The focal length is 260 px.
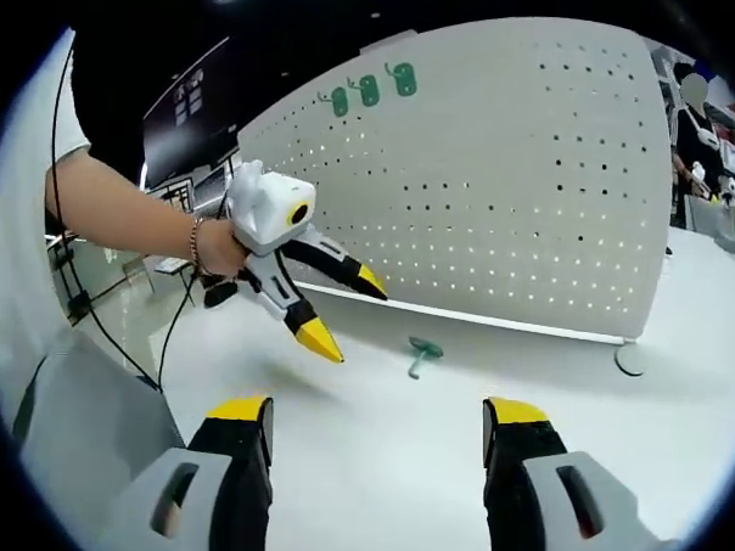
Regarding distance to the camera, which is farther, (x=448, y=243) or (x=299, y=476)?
(x=448, y=243)

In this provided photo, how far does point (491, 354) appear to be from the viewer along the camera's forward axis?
0.261 meters

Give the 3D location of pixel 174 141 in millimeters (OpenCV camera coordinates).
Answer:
(-693, -483, 634)

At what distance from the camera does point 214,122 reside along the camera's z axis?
0.563m

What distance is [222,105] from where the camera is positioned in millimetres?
533

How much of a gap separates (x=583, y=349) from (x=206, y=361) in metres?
0.537

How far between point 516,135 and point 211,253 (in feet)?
1.115

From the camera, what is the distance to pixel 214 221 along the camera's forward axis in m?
0.248

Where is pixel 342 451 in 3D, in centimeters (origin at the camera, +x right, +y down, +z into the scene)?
(-2.3, 15.5, 18.8)

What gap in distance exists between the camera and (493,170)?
231 millimetres

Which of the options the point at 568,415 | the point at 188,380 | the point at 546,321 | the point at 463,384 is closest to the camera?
the point at 568,415

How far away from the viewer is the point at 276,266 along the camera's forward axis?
24.2 centimetres

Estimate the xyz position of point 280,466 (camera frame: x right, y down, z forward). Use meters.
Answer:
(-0.080, 0.172, 0.176)

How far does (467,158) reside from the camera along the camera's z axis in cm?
24.2

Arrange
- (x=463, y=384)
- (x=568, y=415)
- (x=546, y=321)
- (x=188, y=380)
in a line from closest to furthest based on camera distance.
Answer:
(x=568, y=415) → (x=463, y=384) → (x=546, y=321) → (x=188, y=380)

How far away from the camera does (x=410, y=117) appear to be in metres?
0.256

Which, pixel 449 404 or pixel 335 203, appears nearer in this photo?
pixel 449 404

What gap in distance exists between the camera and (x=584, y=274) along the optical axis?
0.681 ft

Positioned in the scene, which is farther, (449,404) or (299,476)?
(449,404)

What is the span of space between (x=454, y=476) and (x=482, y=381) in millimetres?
109

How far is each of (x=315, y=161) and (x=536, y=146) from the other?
0.309 meters

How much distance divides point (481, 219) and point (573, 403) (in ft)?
0.727

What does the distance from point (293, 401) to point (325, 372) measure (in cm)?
5.5
